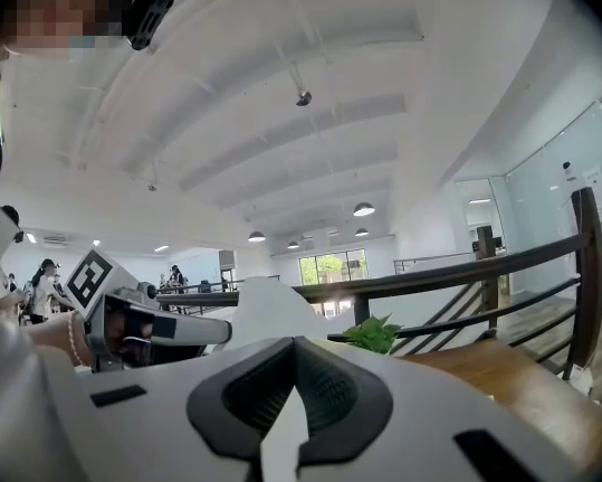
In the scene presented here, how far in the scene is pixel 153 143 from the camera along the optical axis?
234.3 centimetres

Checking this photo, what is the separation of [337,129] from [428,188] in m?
2.065

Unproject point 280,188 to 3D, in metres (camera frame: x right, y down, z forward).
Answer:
(-0.544, -1.449, 4.555)

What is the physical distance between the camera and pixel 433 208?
113.33 inches

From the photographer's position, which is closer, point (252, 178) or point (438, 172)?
point (438, 172)

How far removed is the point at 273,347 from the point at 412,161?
4.164m

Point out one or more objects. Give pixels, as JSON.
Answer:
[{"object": "sheet", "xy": [261, 305]}]

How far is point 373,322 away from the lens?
1.315ft

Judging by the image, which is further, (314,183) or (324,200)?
(324,200)

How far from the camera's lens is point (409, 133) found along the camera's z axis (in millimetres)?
2770

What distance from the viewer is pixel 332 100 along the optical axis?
2.452m

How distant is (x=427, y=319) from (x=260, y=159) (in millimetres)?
4170

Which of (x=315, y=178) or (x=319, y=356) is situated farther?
(x=315, y=178)

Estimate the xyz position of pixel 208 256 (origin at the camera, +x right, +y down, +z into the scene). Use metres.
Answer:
(-3.463, 0.546, 5.795)

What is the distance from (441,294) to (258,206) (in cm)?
501.4

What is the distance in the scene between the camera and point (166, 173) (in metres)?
3.308

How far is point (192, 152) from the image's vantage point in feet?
9.932

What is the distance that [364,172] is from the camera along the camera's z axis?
4.254 metres
